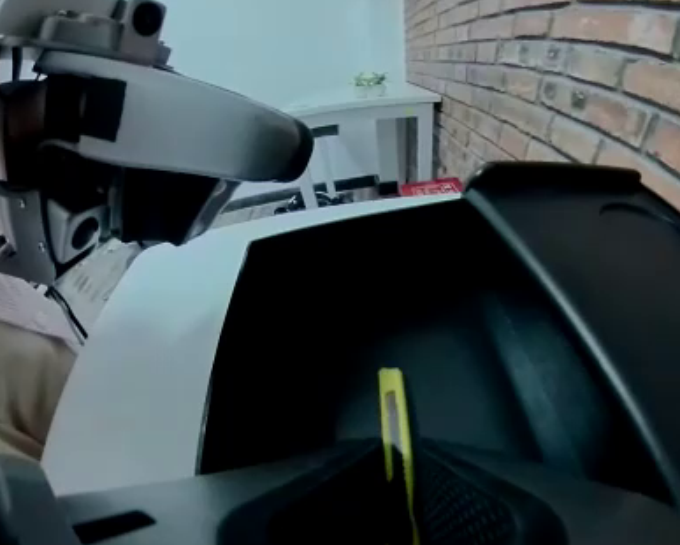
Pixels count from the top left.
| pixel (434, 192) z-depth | 72 cm |
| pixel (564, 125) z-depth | 29 cm |
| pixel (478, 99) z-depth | 57 cm |
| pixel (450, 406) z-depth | 11 cm |
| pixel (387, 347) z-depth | 15 cm |
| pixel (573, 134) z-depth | 28 cm |
